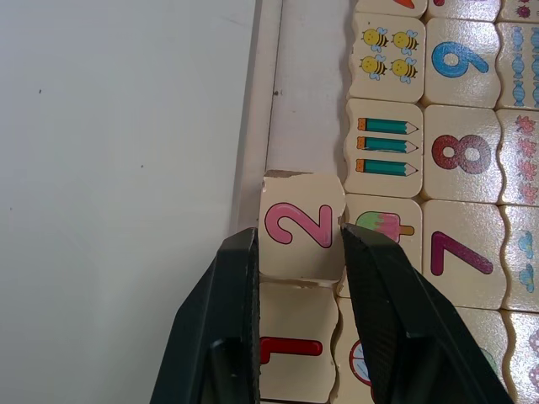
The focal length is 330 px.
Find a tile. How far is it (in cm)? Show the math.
Location: (461, 77)
Endpoints: (425, 61), (494, 64)
Span in the image = √((494 - 425)² + (64 - 61)²) = 69 px
True span ≈ 2.6 cm
Depth = focal length × true span / span in the image = 330 × 2.6 / 69 = 12.4 cm
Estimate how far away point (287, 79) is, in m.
0.126
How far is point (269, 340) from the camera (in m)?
0.106
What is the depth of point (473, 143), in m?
0.119
